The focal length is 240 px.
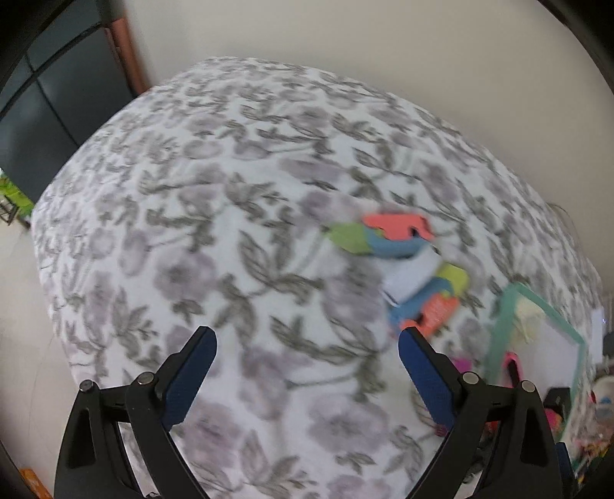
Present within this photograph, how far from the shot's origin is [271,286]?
0.214 m

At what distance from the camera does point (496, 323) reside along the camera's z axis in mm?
197

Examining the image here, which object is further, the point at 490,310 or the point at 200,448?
the point at 490,310

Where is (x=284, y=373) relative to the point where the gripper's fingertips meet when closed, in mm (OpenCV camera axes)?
(-18, 59, 54)

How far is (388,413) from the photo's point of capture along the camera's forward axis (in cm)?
17.1

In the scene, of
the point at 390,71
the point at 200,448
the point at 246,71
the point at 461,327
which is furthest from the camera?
the point at 246,71

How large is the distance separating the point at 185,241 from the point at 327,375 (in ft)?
0.642

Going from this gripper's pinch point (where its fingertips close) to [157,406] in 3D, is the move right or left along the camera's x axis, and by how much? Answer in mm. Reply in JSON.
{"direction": "left", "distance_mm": 50}

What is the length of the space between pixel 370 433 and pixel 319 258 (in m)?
0.173

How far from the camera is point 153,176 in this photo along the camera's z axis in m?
0.270

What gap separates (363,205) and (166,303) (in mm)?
228

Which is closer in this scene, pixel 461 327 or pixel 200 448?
pixel 200 448

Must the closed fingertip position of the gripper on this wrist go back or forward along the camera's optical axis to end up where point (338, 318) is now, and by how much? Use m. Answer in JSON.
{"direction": "forward", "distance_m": 0.074}

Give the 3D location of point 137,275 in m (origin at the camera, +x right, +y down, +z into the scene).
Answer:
(-0.188, 0.013, 0.215)

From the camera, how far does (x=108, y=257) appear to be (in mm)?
223

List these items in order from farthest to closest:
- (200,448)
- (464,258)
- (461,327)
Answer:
(464,258) > (461,327) > (200,448)

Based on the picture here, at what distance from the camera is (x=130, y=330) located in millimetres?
192

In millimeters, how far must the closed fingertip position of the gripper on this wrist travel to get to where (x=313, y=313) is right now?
76

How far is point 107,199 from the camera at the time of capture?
0.259 metres

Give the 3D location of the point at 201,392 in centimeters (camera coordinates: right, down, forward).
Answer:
(-9.4, 11.5, 17.4)

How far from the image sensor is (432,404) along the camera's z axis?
72mm

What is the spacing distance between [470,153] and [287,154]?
30.7 cm

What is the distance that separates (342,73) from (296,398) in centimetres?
57.6

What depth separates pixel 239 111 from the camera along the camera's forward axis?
0.324 meters

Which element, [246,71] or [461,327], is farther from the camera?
[246,71]

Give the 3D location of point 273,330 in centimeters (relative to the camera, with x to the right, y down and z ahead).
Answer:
(-2.9, 5.8, 19.9)

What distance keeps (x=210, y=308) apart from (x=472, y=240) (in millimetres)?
302
